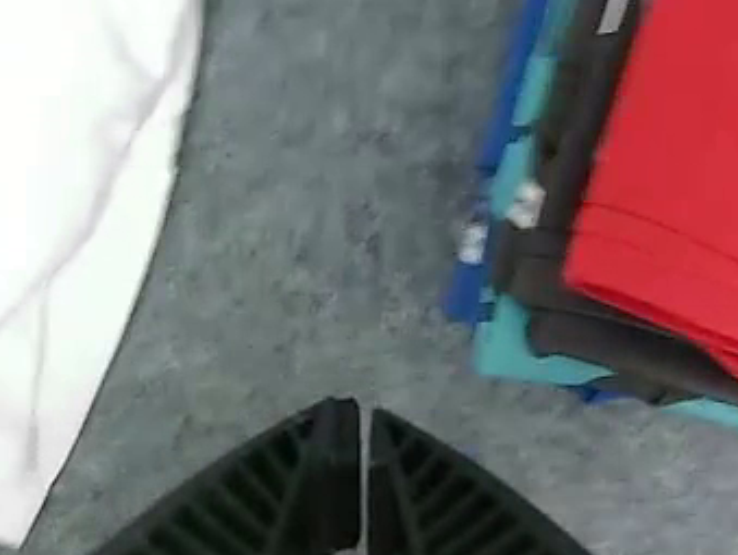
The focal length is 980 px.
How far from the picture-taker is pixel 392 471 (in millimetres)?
118

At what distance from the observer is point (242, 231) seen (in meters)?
0.26

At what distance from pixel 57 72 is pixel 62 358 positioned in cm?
7.2

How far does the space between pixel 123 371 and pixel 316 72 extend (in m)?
0.09

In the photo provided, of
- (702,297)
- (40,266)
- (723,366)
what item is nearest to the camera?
(702,297)

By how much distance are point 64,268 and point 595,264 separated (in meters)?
0.14

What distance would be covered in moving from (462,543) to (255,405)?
6.58 inches

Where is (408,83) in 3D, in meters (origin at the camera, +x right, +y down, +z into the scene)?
(0.010, -0.052, 0.261)

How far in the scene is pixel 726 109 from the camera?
0.20 metres

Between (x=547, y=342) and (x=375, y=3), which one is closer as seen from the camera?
(x=547, y=342)

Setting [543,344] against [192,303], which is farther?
[192,303]

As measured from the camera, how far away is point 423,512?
0.361 ft

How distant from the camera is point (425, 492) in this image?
0.378 ft

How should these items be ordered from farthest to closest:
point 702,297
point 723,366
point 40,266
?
1. point 40,266
2. point 723,366
3. point 702,297

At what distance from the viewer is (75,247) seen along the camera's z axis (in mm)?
256

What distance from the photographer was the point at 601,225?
19.6 centimetres

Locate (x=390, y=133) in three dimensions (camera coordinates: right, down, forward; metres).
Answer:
(0.006, -0.038, 0.262)

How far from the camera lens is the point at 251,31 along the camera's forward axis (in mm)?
254

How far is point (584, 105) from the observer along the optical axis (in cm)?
21.9

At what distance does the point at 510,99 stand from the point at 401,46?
32 millimetres

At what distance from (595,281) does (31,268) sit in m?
0.14

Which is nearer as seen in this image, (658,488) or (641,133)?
(641,133)

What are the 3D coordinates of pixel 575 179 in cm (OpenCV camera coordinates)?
(4.7, -2.2, 21.8)
